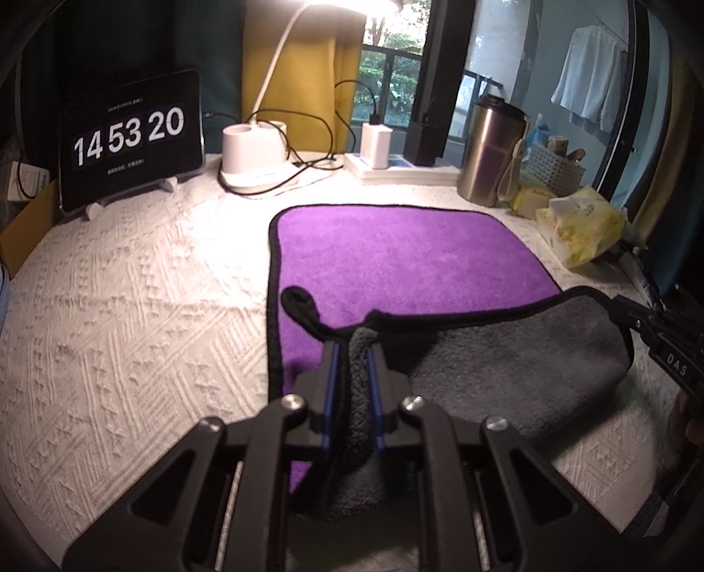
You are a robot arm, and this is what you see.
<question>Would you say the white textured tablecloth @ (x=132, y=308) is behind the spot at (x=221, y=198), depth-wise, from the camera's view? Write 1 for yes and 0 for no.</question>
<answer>0</answer>
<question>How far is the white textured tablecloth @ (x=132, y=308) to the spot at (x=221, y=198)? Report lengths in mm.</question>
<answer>178 mm</answer>
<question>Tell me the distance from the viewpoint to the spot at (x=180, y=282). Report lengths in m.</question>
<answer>0.189 m</answer>
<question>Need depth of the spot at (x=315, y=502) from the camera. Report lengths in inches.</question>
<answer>3.1 in</answer>
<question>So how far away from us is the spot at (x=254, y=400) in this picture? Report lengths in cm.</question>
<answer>13.7 cm</answer>
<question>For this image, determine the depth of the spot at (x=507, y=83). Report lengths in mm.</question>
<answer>1430 mm</answer>
